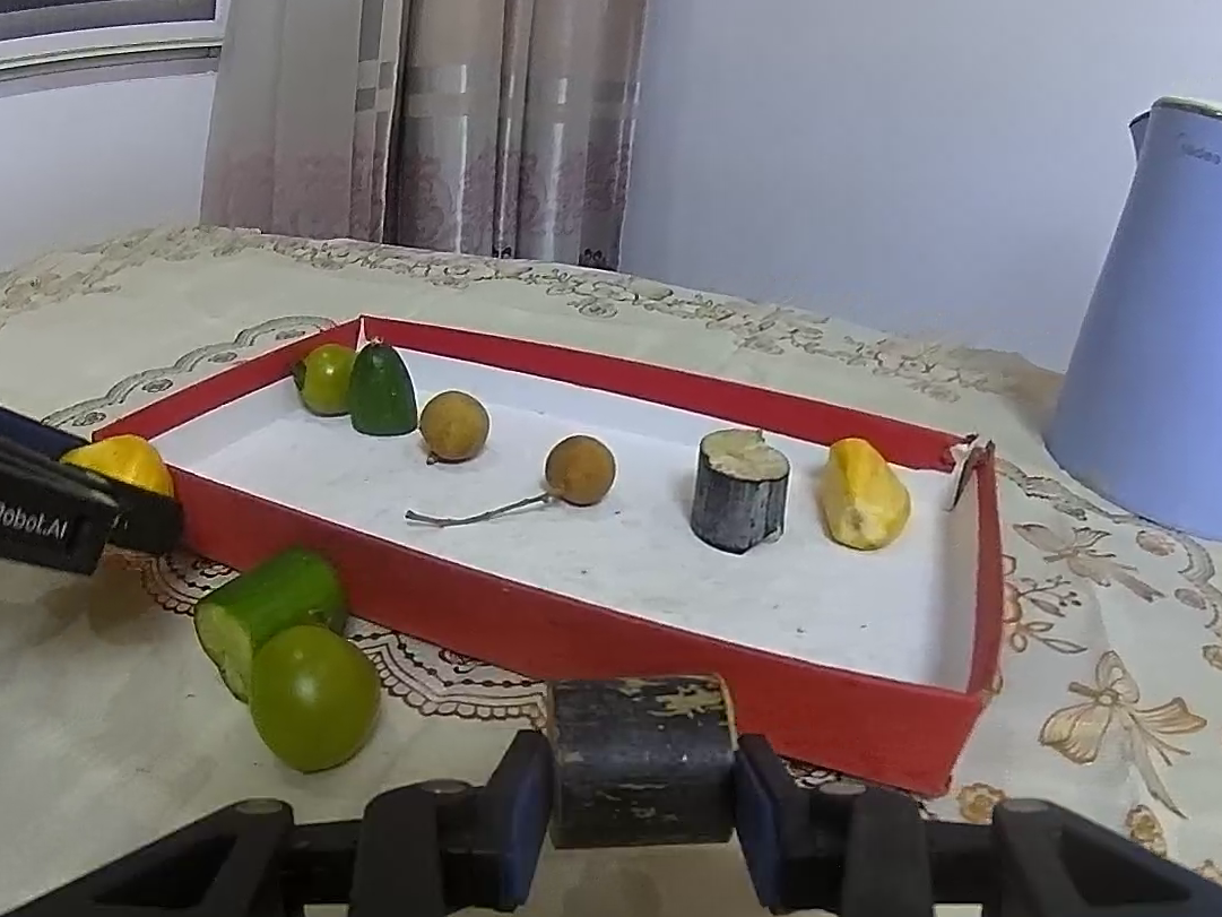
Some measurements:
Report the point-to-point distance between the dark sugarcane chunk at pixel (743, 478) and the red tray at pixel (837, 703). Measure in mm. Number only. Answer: 117
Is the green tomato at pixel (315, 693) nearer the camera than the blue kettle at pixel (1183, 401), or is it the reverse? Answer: green tomato
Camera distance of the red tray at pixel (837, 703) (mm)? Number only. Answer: 207
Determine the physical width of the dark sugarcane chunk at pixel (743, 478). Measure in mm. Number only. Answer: 35
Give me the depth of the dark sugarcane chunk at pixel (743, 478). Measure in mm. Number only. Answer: 304
